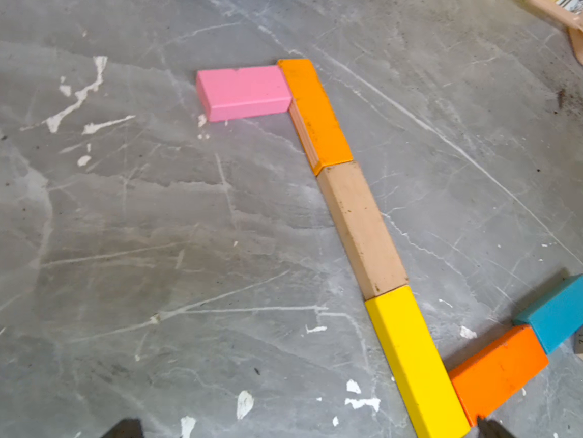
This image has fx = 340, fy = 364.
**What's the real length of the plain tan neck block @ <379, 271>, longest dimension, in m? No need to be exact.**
It measures roughly 0.09 metres.

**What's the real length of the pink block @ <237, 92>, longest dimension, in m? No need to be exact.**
It measures roughly 0.06 metres.

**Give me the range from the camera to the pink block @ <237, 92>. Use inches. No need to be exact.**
Close to 9 inches.

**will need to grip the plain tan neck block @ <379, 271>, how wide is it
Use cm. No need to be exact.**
3 centimetres or so.

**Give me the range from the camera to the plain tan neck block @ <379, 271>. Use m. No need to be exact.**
The camera is 0.22 metres from the plain tan neck block @ <379, 271>.

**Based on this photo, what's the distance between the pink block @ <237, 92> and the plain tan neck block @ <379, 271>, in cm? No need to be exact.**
I'd say 15 centimetres.

